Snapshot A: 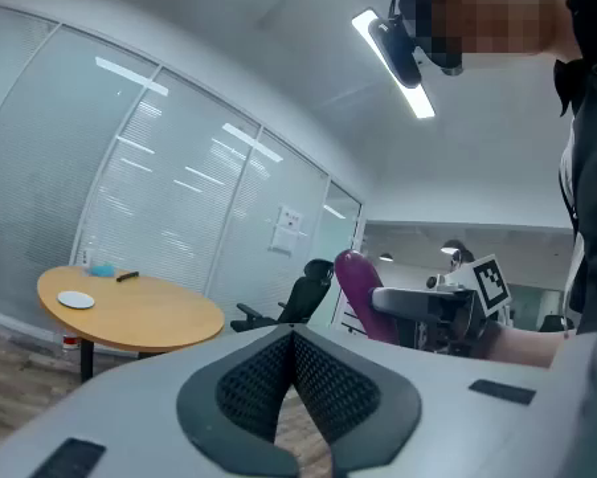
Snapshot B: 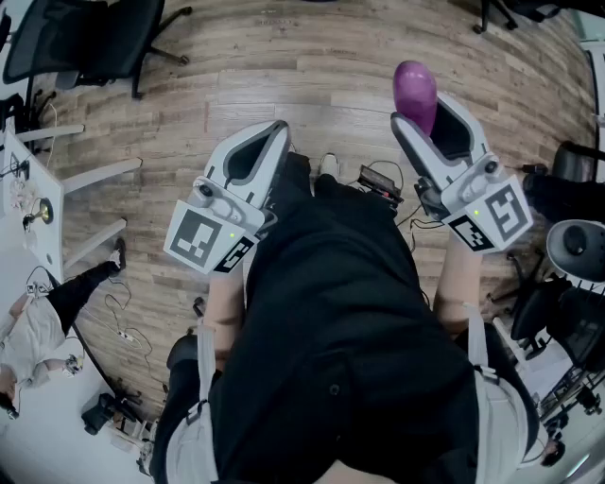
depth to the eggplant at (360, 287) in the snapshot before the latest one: 21 centimeters
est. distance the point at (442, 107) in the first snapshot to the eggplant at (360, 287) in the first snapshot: 307 centimeters
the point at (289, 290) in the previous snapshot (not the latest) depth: 230 centimeters
